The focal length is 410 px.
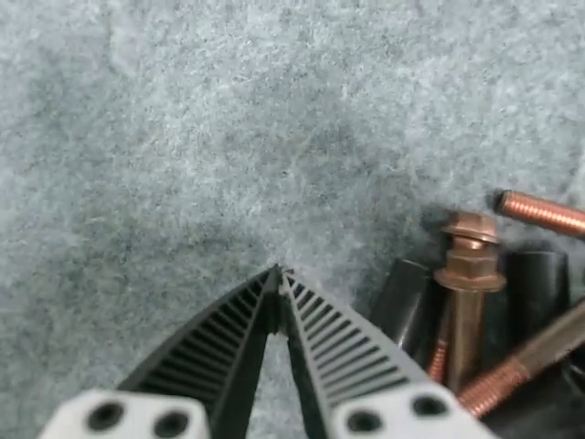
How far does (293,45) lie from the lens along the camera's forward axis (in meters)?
0.17

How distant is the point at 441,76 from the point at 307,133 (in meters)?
0.06

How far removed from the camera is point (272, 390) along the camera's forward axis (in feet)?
0.48

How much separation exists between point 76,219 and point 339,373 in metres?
0.13

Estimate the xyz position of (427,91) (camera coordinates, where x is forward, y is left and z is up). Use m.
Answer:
(0.158, -0.052, 0.049)

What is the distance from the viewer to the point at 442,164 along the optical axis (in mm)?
152

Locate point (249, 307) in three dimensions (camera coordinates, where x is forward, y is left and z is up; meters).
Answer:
(0.113, 0.012, -0.024)

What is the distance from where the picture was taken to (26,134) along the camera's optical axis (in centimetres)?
17.3

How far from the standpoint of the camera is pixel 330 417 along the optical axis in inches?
2.90

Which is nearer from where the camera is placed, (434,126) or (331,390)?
(331,390)

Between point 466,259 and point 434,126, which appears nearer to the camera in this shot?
point 466,259

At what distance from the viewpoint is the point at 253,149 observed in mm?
161

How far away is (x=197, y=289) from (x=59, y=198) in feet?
0.23

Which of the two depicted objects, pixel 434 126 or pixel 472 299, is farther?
pixel 434 126

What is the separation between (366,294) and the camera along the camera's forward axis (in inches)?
5.82

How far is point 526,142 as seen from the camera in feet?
0.49

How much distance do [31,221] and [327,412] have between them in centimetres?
14.7

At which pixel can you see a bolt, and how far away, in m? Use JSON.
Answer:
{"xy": [466, 302], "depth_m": 0.128}
